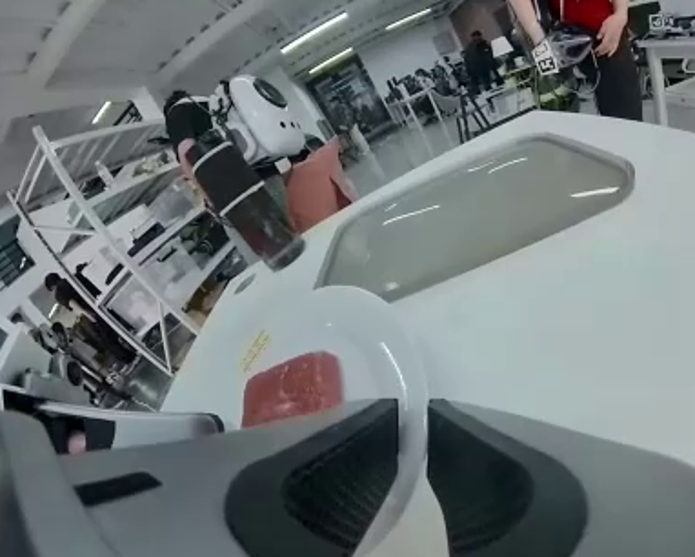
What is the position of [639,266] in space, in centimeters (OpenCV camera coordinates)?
(18.8, -0.6, 11.6)

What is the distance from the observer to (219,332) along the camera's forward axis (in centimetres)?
47.3

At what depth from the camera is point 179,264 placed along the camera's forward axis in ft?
5.930

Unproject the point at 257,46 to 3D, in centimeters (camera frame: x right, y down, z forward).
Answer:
(-166.3, -367.6, 369.3)

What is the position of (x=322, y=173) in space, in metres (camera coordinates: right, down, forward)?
(-0.163, -0.628, 1.625)

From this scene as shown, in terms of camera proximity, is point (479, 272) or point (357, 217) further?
point (357, 217)

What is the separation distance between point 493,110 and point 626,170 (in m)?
3.815

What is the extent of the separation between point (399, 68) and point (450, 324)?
6.031 metres

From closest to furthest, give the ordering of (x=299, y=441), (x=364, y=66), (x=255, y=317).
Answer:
(x=299, y=441)
(x=255, y=317)
(x=364, y=66)

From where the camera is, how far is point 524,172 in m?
0.278

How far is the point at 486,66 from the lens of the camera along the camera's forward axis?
3284mm

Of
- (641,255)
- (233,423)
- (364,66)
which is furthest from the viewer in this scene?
(364,66)

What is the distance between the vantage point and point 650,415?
0.071 m

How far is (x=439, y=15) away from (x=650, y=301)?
6655mm

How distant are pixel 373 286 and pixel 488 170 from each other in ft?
0.790

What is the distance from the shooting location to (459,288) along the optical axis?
0.212 metres

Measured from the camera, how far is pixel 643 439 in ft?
0.224

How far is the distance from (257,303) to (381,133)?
213.67 inches

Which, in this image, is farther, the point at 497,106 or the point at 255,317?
the point at 497,106

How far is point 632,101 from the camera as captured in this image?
1.639 feet

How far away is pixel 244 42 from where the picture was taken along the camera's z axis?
338.2 cm

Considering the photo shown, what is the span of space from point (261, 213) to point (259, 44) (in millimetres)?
5037

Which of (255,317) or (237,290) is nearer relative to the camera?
(255,317)
